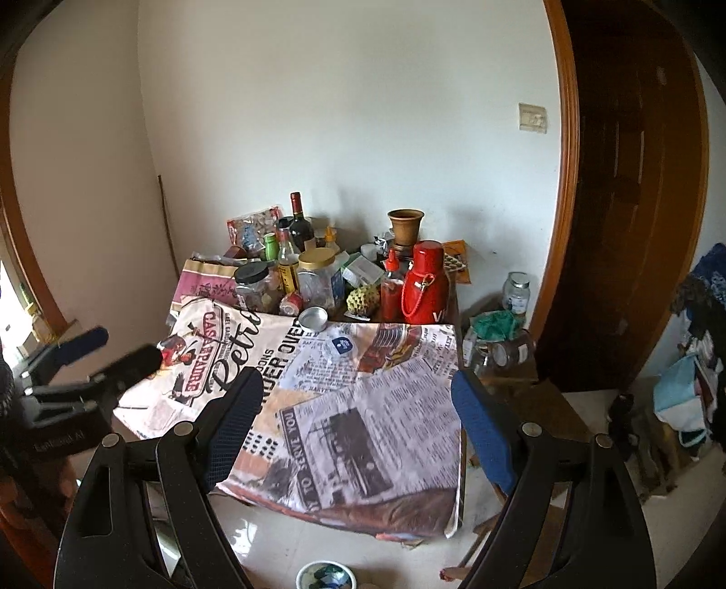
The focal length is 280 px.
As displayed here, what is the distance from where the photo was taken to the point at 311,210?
89.7 centimetres

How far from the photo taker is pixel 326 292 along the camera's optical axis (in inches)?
27.16

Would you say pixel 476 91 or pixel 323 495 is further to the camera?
pixel 476 91

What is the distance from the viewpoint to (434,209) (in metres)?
0.81

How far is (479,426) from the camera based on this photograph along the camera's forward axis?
84mm

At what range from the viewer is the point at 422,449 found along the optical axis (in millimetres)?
389

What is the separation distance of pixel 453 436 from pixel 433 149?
0.72 meters

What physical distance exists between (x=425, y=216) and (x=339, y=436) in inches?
26.67

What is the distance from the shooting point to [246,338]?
2.187 feet

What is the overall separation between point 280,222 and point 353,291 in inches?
10.33

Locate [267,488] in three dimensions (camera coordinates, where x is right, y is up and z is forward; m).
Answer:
(-0.137, -0.295, 0.348)

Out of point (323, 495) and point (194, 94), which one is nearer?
point (323, 495)

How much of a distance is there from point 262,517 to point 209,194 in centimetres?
131.3

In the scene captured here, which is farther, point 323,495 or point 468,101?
point 468,101

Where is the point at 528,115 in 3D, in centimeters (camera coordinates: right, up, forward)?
(49.0, 52.0, 54.7)

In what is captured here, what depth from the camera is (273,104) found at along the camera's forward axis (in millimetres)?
706

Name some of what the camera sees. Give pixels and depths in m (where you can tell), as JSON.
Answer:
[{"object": "small blue-and-white wrapper", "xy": [341, 345], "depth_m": 0.599}, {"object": "low wooden stand", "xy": [522, 376], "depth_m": 0.776}, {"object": "red flask", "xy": [424, 286], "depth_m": 0.545}, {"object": "little round metal tin", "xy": [313, 317], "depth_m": 0.691}, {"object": "clay pot", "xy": [405, 224], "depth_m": 0.613}, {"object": "bowl", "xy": [325, 576]}]

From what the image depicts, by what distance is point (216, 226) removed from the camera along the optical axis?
100.9cm
